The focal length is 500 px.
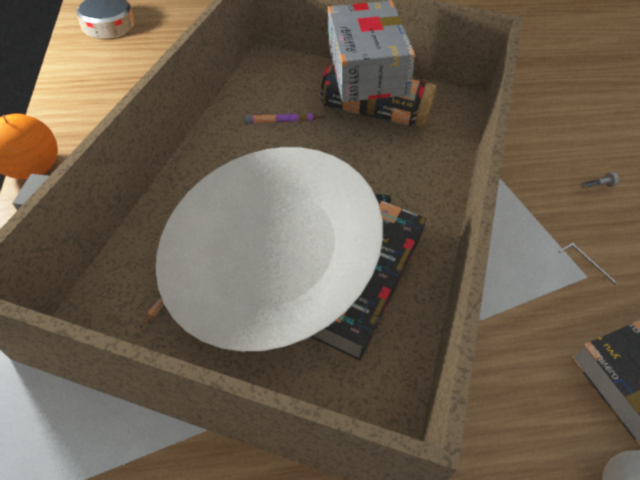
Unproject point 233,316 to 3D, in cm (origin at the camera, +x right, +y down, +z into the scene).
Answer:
(-8.2, 7.2, 47.5)

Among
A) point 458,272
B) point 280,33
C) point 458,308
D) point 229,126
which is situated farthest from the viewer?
point 280,33

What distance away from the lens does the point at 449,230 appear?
1.950 feet

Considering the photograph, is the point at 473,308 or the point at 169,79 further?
the point at 169,79

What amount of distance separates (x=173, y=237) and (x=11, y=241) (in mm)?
148

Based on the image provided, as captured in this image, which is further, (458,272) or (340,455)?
(458,272)

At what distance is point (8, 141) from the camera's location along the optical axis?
0.570m

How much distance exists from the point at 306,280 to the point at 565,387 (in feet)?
0.888

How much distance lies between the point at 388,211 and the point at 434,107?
9.92 inches

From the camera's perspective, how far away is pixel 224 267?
512mm

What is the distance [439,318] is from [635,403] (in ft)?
0.608

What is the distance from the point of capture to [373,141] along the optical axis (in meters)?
0.686

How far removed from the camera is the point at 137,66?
2.552 ft

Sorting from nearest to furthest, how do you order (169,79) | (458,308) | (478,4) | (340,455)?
(340,455) < (458,308) < (169,79) < (478,4)

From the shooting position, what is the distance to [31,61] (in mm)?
2017

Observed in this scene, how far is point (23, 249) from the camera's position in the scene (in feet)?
1.454

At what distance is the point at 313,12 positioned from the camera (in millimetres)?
753

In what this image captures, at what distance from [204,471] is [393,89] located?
47.5 cm

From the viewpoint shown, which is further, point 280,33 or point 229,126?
point 280,33

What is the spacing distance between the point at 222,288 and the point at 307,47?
47.2cm

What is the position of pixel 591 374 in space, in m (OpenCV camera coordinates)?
(0.263, 0.130, 0.486)

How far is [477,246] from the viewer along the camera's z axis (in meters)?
0.433

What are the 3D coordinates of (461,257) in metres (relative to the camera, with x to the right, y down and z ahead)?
(0.146, 0.018, 0.519)
